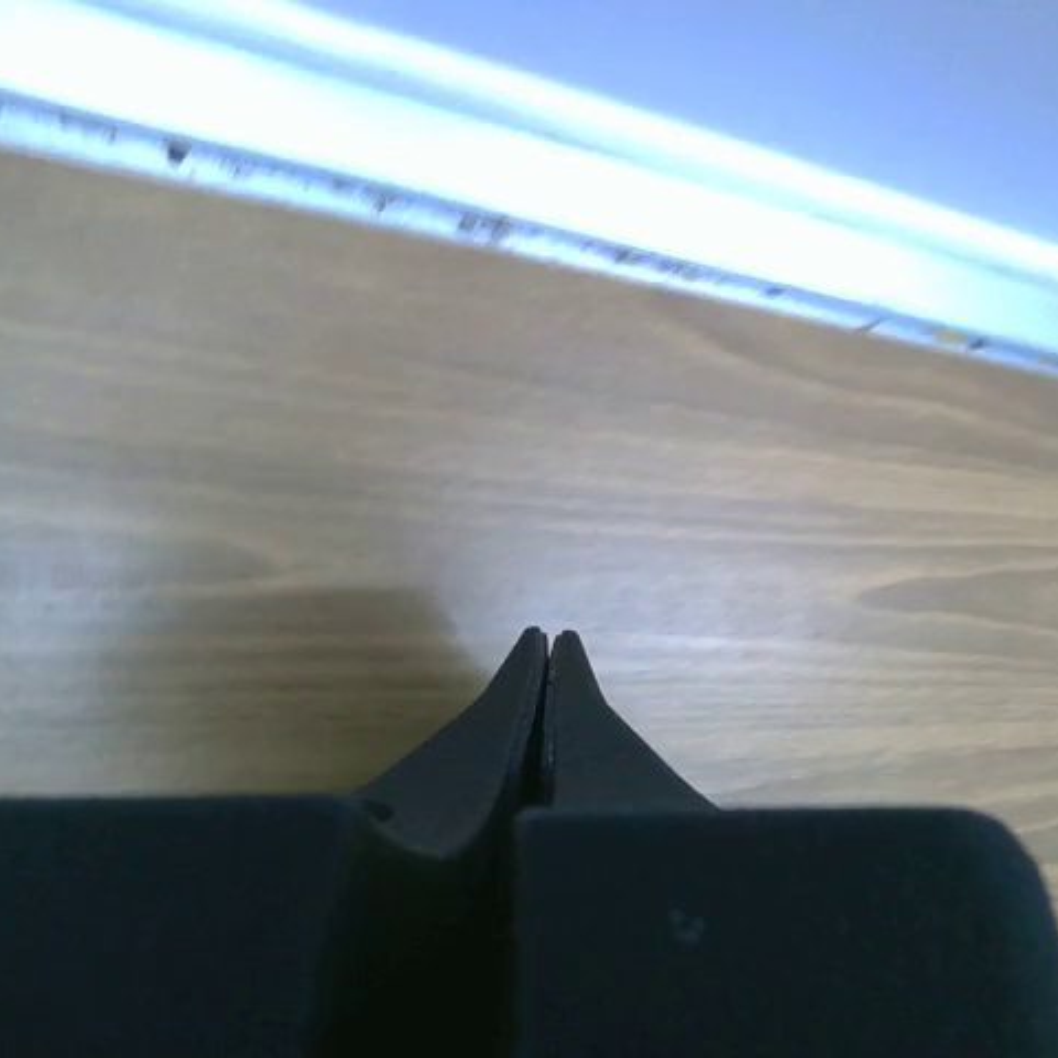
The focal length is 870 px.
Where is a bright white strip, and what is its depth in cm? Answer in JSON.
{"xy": [331, 104], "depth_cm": 17.8}
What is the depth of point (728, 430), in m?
0.210
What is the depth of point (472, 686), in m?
0.185
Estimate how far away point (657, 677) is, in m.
0.203
